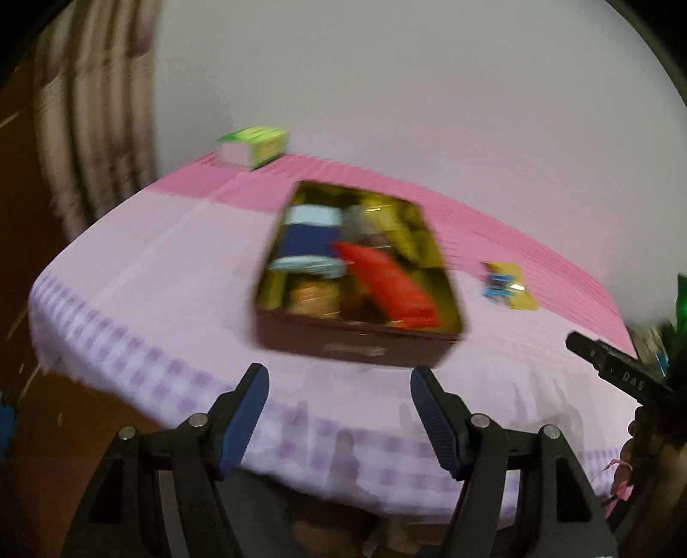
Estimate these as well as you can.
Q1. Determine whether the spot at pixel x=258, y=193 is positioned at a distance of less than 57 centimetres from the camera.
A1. yes

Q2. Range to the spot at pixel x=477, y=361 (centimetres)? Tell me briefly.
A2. 24.0 centimetres or so.

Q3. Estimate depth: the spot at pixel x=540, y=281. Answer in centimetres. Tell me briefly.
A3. 38.2 centimetres or so.

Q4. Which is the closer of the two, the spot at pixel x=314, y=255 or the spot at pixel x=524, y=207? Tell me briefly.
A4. Should be the spot at pixel x=314, y=255.

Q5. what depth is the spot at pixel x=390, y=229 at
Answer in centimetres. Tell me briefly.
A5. About 29.6 centimetres from the camera.

